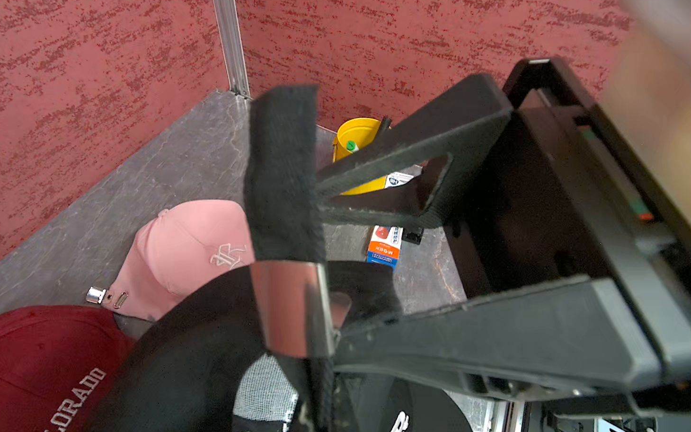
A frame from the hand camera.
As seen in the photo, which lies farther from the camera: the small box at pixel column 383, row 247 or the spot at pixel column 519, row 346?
The small box at pixel column 383, row 247.

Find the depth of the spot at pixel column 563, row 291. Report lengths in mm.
Approximately 81 mm.

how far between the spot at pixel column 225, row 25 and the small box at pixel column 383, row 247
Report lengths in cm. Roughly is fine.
Approximately 57 cm.

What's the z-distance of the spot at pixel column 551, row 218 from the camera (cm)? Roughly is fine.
Approximately 10 cm.

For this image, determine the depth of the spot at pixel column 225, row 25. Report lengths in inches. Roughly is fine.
Approximately 27 in.

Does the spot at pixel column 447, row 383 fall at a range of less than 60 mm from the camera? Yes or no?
No.

